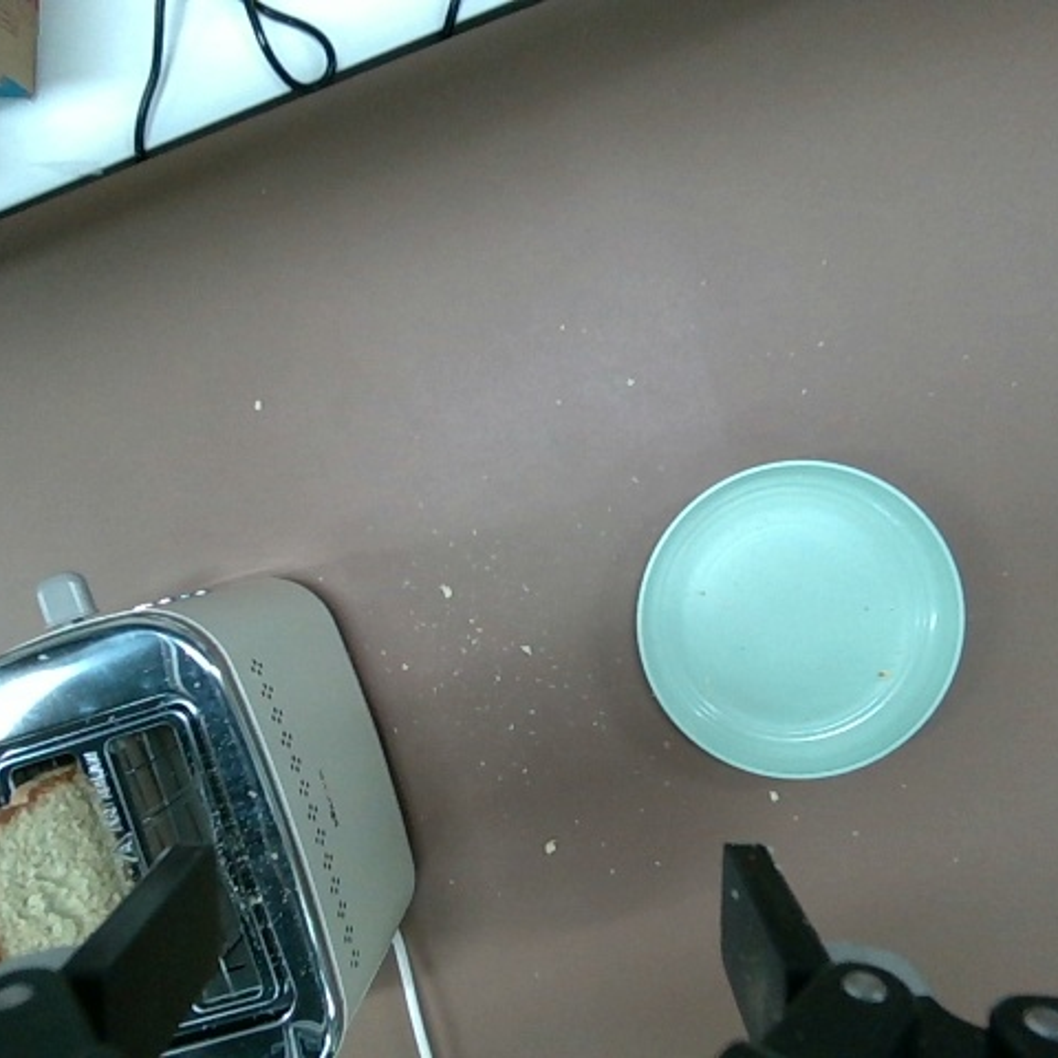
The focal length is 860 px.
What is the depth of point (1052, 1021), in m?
0.094
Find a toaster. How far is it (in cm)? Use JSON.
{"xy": [208, 710], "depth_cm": 39.5}
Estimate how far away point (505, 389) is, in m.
0.555
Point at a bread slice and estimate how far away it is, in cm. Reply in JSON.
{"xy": [38, 876], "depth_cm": 38.6}
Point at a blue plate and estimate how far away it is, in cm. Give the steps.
Pixel: (801, 605)
Opposite edges: (638, 619), (964, 619)
Size in pixels = 964 - 638 = 326 px
Actual size ≈ 19.7 cm
Distance from the camera = focal length · actual size / size in pixels = 860 · 19.7 / 326 = 52.0 cm
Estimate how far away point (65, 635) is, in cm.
40.2
